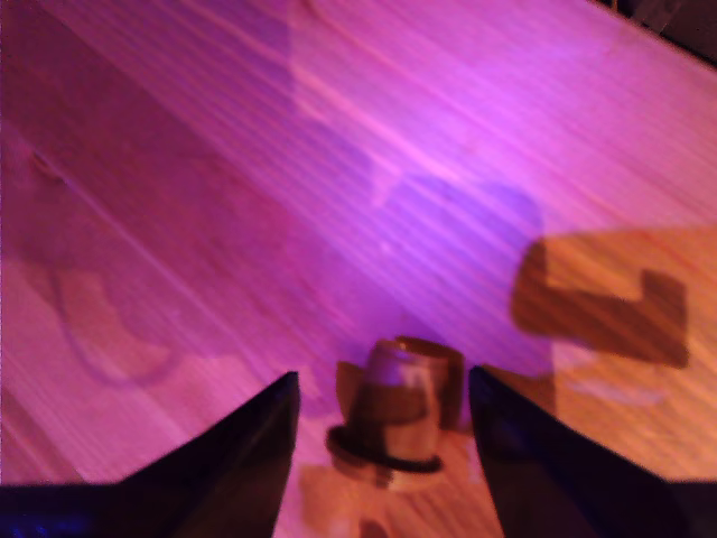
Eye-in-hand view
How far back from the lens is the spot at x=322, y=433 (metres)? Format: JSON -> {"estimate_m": 0.156}
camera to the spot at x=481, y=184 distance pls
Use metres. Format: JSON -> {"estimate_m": 0.131}
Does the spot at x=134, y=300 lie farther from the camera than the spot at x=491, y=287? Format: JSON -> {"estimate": true}
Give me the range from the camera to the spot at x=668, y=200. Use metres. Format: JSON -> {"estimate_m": 0.116}
